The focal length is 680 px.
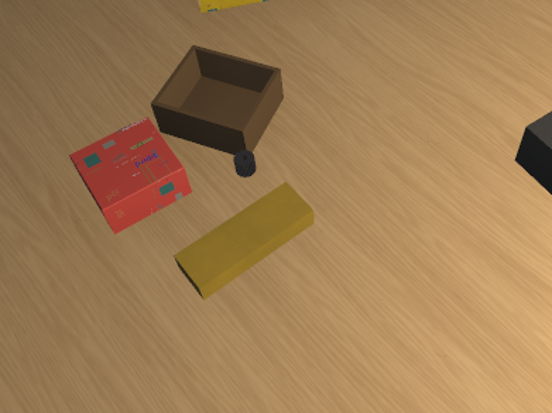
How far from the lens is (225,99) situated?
0.702 metres

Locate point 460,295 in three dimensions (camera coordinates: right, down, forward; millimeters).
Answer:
(154, 74, 564)

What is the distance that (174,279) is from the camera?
596mm

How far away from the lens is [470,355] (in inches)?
21.09

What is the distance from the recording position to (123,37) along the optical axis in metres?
0.769

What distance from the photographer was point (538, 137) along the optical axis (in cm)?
58.3

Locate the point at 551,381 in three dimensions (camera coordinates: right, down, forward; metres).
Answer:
(0.212, 0.135, 0.519)

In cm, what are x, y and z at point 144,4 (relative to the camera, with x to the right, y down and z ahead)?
(-15.3, -23.5, 79.7)

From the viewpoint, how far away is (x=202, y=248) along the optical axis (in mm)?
586

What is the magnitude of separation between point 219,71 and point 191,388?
12.69 inches

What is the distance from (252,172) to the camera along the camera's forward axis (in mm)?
647

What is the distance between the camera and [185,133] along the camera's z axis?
66.9 centimetres

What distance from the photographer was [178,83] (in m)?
0.682
